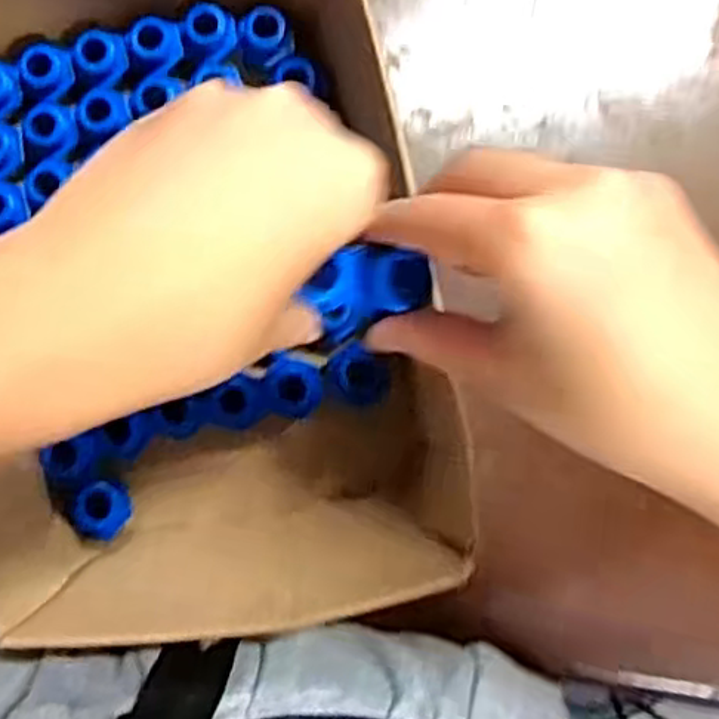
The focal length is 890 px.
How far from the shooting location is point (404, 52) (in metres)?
0.445

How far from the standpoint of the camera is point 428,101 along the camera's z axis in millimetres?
448

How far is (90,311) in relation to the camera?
0.575 feet

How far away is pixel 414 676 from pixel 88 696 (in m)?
0.134

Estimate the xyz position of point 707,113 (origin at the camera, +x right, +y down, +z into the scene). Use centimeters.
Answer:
(16.8, -12.4, 46.5)

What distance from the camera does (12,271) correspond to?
0.174 m

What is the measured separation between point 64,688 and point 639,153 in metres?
0.365

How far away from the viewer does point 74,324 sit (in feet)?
0.571

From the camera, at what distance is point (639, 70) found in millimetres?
464

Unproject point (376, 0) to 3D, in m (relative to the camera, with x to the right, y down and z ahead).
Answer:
(0.007, -0.183, 0.443)

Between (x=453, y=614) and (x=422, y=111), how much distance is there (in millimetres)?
245

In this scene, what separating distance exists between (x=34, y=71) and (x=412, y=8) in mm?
193

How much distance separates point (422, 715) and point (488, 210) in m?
0.237

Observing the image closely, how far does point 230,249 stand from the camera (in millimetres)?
185

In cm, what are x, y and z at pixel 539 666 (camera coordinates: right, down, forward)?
(7.9, 14.1, 45.8)

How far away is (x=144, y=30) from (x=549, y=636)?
34.9 centimetres

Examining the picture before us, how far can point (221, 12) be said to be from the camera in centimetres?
40.8

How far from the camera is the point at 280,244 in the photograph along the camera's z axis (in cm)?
19.2
